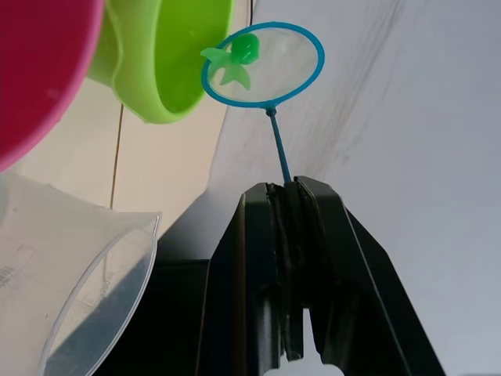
what depth is the spot at pixel (251, 77) at Answer: I'd estimate 8 inches.
Calculate the distance from the green fish at (234, 59) to the spot at pixel (373, 45). Answer: Estimated: 19 inches.
The green fish at (234, 59) or the spot at pixel (206, 162): which one is nearer the camera? Answer: Looks like the green fish at (234, 59).
Compute the depth of the spot at pixel (339, 143) in camera coordinates. Answer: The depth is 25 inches.
What's the distance between the spot at pixel (217, 162) and the spot at pixel (354, 229)? Answer: approx 25 inches
Which is the closer of the two, the spot at pixel (217, 162) or the spot at pixel (249, 223)? Answer: The spot at pixel (249, 223), it seems.
What distance separates the spot at pixel (373, 45) from the camera? Answer: Around 22 inches.
